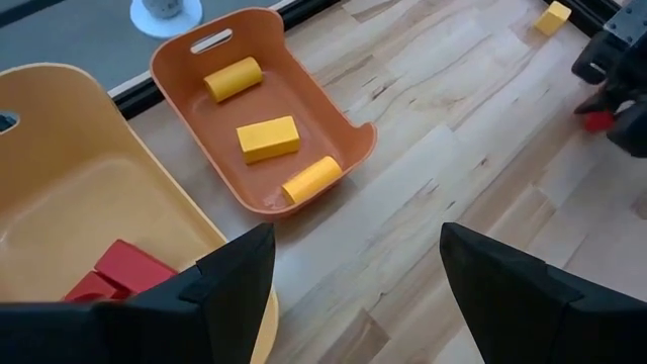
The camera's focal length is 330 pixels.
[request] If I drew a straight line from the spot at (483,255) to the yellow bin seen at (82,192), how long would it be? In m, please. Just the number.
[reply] 0.370
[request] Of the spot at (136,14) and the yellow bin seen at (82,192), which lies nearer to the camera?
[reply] yellow bin seen at (82,192)
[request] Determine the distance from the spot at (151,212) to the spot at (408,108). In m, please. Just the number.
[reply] 0.321
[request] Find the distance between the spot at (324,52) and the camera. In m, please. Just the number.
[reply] 0.431
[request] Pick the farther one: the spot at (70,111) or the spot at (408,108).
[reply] spot at (408,108)
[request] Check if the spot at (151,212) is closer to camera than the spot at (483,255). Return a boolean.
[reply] false
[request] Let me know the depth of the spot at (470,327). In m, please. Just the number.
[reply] 0.087
